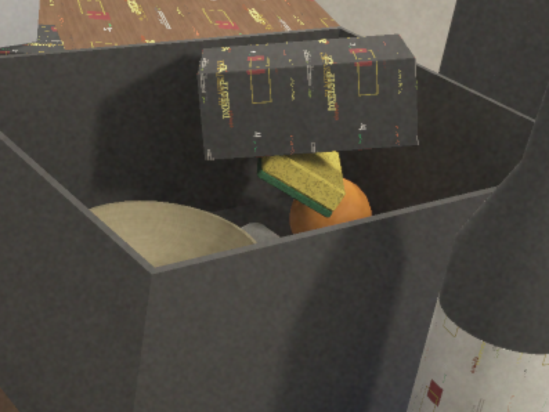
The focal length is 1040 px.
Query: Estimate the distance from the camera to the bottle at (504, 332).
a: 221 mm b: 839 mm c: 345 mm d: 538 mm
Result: d: 538 mm
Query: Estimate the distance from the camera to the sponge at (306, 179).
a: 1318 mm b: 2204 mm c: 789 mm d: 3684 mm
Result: c: 789 mm
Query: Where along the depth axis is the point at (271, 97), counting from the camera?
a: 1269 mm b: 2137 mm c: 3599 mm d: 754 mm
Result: d: 754 mm
